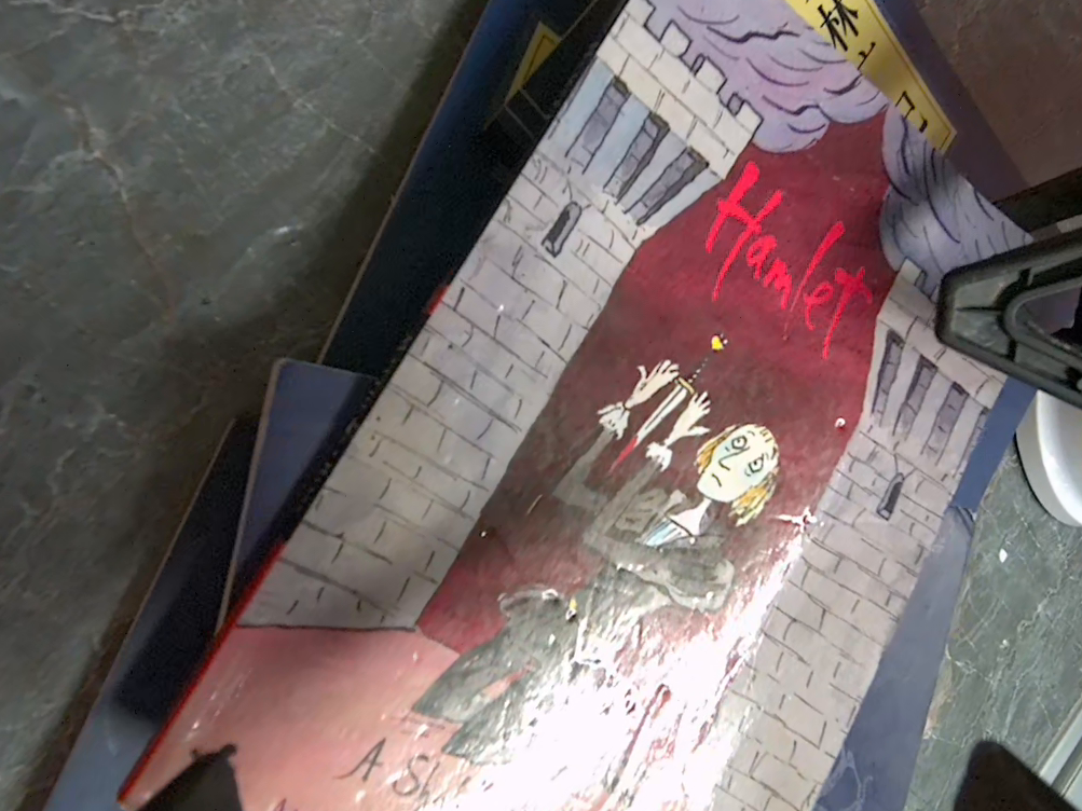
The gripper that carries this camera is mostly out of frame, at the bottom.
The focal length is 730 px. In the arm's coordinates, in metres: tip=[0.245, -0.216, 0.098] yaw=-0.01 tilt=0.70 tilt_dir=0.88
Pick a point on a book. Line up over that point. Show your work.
Book: at (533, 686)
Going straight down, the gripper lands at: (469, 659)
Gap right in the picture: about 0.014 m
Gap up in the picture: about -0.007 m
Picture right, in the arm's axes = (cos(yaw), sin(yaw)) = (cos(-0.01), sin(-0.01)) = (1.000, -0.010)
Picture up, in the arm's axes = (-sin(yaw), cos(yaw)) = (0.010, 1.000)
Move = gap right * picture right + gap up * picture up = 0.014 * (1.000, -0.010) + (-0.007) * (0.010, 1.000) = (0.014, -0.007) m
New position = tip + move = (0.245, -0.216) + (0.014, -0.007) = (0.259, -0.223) m
Length of the move = sqrt(0.014^2 + (-0.007)^2) = 0.016 m
Already lined up (within 0.02 m)? 0.016 < 0.02, so yes
